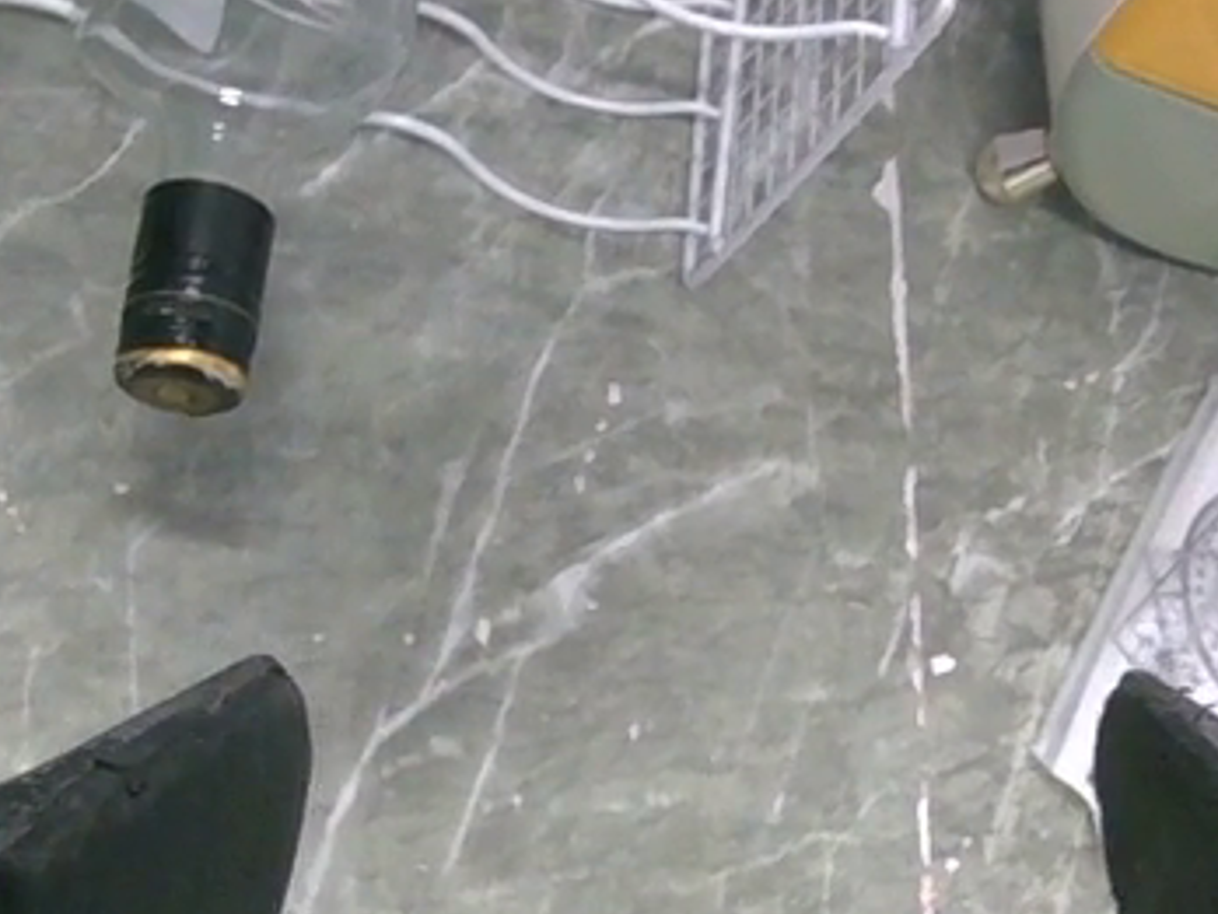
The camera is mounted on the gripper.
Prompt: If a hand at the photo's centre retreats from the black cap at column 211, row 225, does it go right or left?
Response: right

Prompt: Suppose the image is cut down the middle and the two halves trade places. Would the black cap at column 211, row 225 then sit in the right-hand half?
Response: yes

